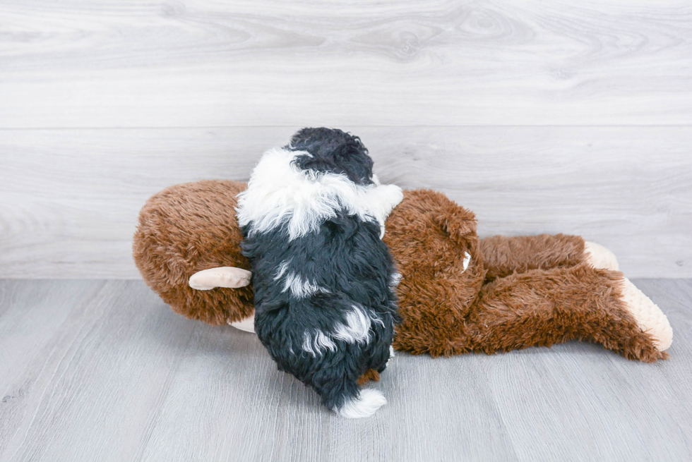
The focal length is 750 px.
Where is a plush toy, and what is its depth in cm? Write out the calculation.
Location: (430, 282)
Endpoints: (138, 240), (667, 320)
Size in the image = sqrt((667 - 138)^2 + (320 - 240)^2) = 535 px
Actual size: about 53.7 cm
Depth = focal length * actual size / size in the image = 750 * 53.7 / 535 = 75.3 cm
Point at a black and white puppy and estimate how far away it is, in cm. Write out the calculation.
Location: (322, 264)
Endpoints: (305, 128), (343, 416)
Size in the image = sqrt((343 - 305)^2 + (416 - 128)^2) = 290 px
Actual size: about 26.6 cm
Depth = focal length * actual size / size in the image = 750 * 26.6 / 290 = 68.8 cm
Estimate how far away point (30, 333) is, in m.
0.823
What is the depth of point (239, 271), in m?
0.718
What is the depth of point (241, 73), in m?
0.829
